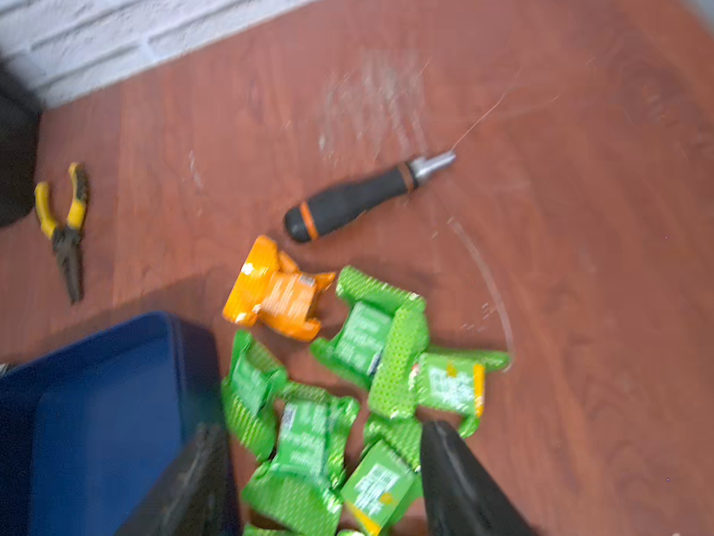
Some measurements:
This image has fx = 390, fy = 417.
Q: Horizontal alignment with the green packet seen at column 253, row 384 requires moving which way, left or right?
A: left
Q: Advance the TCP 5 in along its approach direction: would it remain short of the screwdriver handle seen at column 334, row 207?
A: yes
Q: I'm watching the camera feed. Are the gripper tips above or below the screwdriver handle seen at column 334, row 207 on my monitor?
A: below
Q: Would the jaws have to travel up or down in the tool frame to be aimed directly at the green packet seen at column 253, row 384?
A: down
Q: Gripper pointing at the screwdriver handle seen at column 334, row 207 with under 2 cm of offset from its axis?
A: no
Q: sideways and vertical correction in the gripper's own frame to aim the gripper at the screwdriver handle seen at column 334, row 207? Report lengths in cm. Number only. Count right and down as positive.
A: 0.1, 4.5
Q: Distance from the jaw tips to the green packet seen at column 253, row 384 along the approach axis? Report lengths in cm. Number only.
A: 14.7
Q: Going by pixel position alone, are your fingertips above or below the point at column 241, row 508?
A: above
